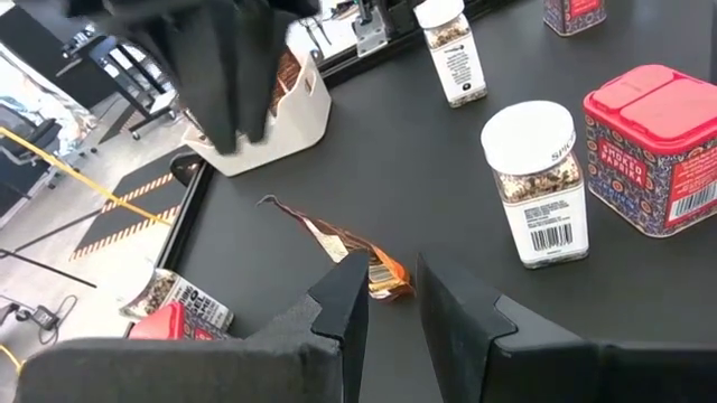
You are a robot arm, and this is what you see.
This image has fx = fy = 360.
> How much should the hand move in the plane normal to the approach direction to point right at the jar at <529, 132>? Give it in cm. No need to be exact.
8 centimeters to the right; 3 centimeters up
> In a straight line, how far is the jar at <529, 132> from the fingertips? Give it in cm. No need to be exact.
12 centimeters
